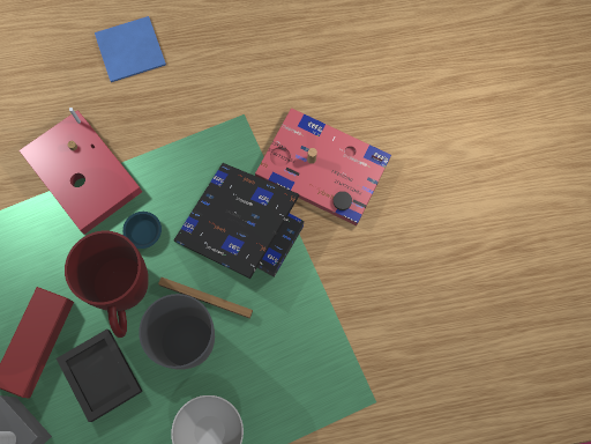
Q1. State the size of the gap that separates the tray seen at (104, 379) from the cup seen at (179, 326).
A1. approximately 0.042 meters

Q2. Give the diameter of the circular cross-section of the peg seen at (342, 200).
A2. approximately 0.025 meters

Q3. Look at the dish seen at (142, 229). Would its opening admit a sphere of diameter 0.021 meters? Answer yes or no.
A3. yes

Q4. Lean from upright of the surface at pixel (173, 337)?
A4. approximately 90°

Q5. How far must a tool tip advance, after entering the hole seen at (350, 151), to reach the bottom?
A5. approximately 0.007 meters

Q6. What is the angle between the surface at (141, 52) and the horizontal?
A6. approximately 0°

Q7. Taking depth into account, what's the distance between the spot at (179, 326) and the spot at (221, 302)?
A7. approximately 0.062 meters

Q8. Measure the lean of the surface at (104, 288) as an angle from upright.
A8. approximately 90°

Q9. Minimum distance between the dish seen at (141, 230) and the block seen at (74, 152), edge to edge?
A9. approximately 0.022 meters

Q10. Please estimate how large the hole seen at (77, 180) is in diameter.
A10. approximately 0.020 meters

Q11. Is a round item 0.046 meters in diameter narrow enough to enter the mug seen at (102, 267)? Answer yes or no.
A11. yes

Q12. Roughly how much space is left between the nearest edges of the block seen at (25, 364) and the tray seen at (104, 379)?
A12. approximately 0.014 meters

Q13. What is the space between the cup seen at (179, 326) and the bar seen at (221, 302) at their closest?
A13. approximately 0.019 meters

